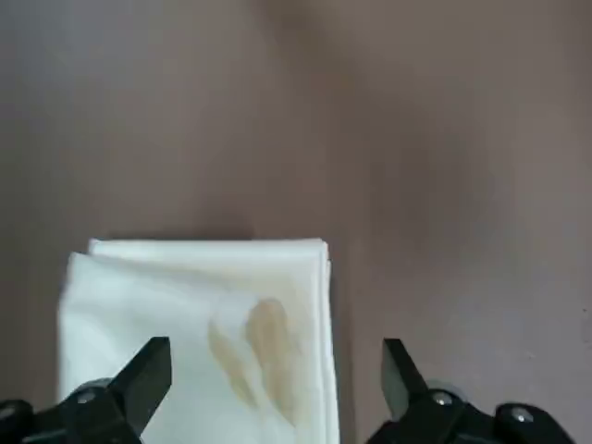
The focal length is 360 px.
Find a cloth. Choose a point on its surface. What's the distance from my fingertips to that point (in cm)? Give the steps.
Where the fingertips would meet: at (278, 343), depth ≈ 15.6 cm
Cloth: at (241, 307), depth ≈ 28.0 cm
Ahead = object depth - fingertip depth = 28.0 - 15.6 = 12.4 cm
Right of the fingertips ≈ -3.5 cm
Down from the fingertips ≈ 1.2 cm
Distance = sqrt(ahead^2 + right^2 + down^2) = sqrt(12.4^2 + (-3.5)^2 + 1.2^2) = 12.9 cm
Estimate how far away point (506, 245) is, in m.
0.338
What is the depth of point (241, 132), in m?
0.307
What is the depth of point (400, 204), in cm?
32.4
